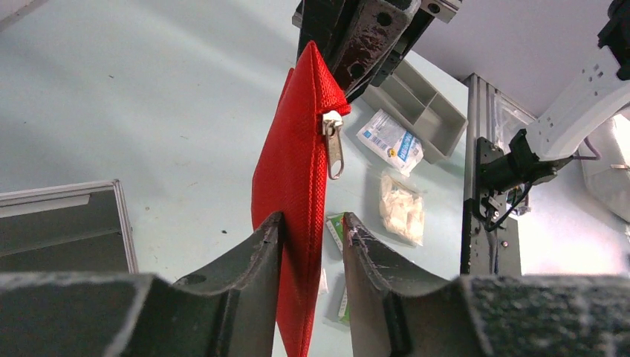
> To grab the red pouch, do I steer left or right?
left
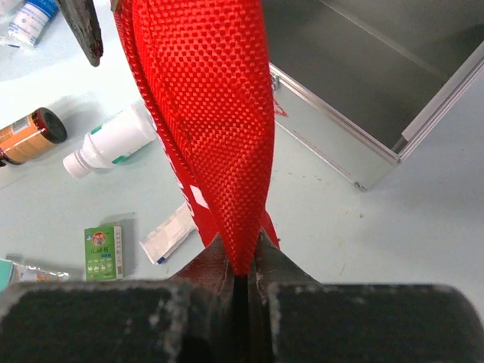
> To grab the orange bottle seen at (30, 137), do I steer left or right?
left
